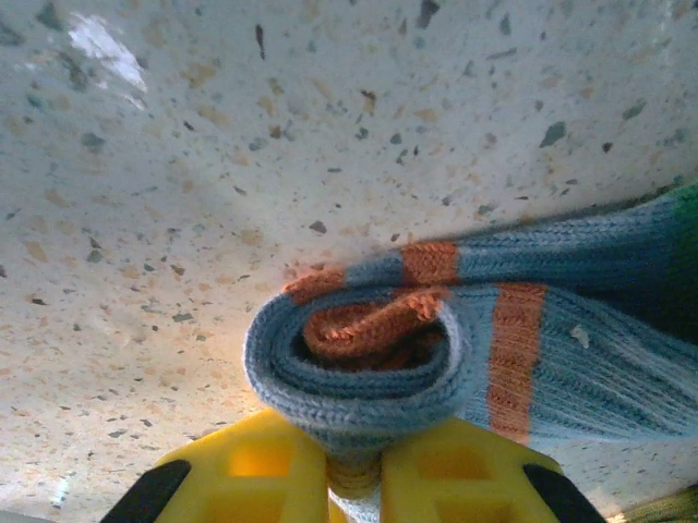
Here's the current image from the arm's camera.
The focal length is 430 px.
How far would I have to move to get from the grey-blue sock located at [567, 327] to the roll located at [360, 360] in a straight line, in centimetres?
4.0 cm.

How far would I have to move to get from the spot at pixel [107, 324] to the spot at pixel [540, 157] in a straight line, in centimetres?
8.6 cm.

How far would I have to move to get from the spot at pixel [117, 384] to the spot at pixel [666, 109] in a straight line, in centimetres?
11.9 cm.

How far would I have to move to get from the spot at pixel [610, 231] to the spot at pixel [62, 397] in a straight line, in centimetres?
12.2 cm.

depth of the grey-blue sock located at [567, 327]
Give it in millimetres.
80 mm.

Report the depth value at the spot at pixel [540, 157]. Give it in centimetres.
6.7 cm.

